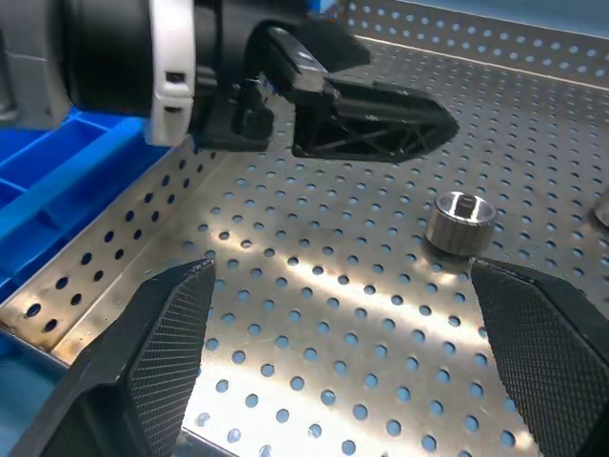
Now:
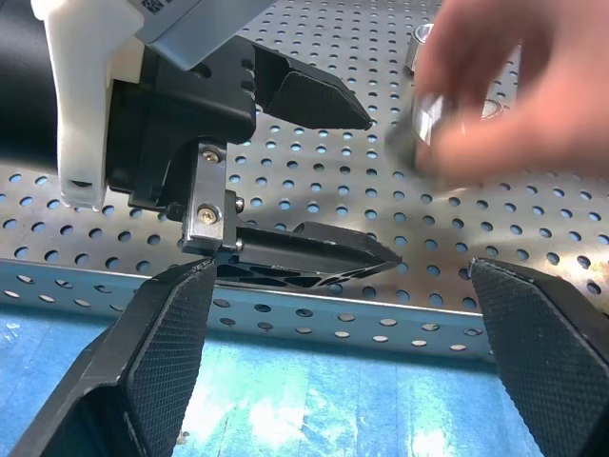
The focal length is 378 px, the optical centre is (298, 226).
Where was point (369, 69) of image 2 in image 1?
[545, 209]
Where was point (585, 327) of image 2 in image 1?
on the gripper
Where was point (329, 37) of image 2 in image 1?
[501, 156]
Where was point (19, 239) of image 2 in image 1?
hidden
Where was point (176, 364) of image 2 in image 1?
on the gripper
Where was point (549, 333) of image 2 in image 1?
on the gripper
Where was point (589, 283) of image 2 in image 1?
out of view
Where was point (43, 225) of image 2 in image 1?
hidden
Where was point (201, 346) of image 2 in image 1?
on the gripper
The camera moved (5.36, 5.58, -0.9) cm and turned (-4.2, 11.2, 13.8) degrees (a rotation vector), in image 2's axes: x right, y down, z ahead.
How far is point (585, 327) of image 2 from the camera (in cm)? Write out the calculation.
Match in image 1: it moves with the camera, so can't triangulate
Depth ≈ 6.6 cm
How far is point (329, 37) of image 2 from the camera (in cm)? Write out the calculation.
Match in image 1: (501, 156)
Lens distortion: small
Without the rotation = (501, 156) rotated by (4.2, -11.2, -13.8) degrees = (394, 98)
Disparity in x = 394 − 329 = 65 px
Pixels from centre = 394 − 298 = 96 px
Depth = (focal length × move right − pixels from centre × move ahead) ÷ disparity = (378 × 5.36 − 96 × (-0.9)) ÷ 65 = (2026.08 − (-86.4)) ÷ 65 = 2112.48 ÷ 65 = 32.5 cm
